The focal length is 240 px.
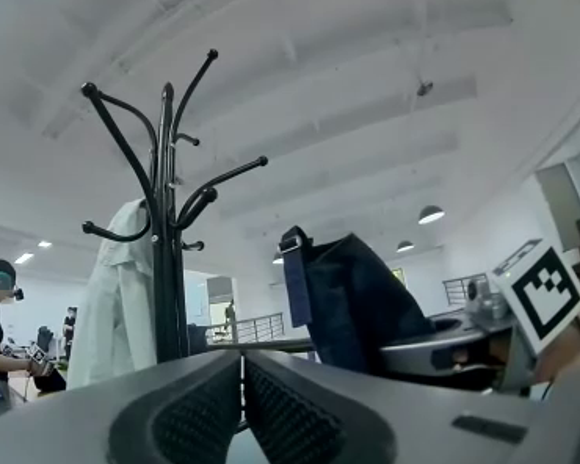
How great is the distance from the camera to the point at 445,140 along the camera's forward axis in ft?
12.55

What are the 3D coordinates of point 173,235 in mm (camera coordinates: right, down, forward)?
(-183, 7, 342)

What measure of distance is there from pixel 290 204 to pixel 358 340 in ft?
15.60

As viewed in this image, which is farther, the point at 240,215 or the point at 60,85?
the point at 240,215

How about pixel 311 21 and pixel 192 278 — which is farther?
pixel 192 278

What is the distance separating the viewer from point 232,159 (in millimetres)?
3556

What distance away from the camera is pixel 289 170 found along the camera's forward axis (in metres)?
4.06

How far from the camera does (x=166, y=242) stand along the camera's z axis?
0.33 metres

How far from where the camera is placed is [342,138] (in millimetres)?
3585

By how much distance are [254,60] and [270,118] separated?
0.90 metres

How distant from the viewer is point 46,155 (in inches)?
76.45

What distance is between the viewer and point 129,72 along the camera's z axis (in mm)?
1635

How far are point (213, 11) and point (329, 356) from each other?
2330 millimetres

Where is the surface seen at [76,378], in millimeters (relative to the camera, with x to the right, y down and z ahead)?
(-393, 293, 294)

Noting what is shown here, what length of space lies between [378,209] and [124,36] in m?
5.39

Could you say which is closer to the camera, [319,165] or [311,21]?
[311,21]

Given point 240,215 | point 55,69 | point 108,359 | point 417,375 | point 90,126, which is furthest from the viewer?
point 240,215

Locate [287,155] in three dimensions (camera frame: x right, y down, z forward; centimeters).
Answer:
(-1.5, -122.2, 373.6)

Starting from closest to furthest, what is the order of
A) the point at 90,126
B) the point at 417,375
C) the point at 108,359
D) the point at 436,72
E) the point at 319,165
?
1. the point at 417,375
2. the point at 108,359
3. the point at 90,126
4. the point at 436,72
5. the point at 319,165

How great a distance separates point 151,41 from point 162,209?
85.36 inches

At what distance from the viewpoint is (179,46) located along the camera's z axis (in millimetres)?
1681

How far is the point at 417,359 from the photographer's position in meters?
0.18

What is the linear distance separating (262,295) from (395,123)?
4.62 m
